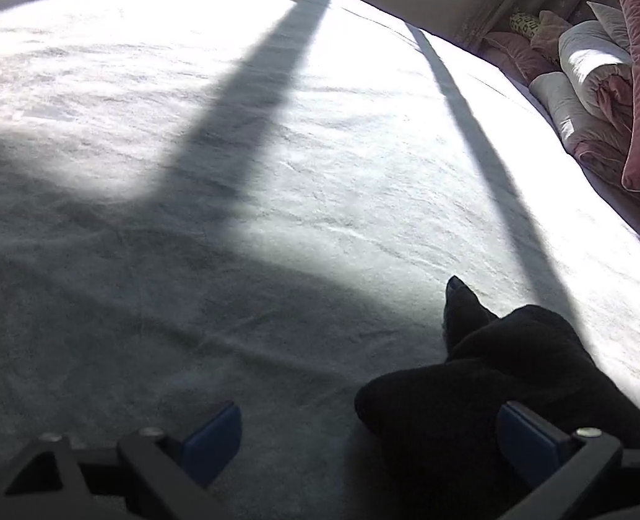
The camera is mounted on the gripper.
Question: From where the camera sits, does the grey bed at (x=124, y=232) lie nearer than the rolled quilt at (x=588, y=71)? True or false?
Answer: True.

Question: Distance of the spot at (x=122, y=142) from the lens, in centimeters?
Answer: 27.3 centimeters.

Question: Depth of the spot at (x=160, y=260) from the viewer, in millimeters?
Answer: 214 millimeters.

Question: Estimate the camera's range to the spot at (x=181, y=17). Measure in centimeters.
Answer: 50.5 centimeters.

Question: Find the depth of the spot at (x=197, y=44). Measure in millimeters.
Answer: 448 millimeters.

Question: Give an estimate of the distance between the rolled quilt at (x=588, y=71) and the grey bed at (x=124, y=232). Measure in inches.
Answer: 38.8 inches.

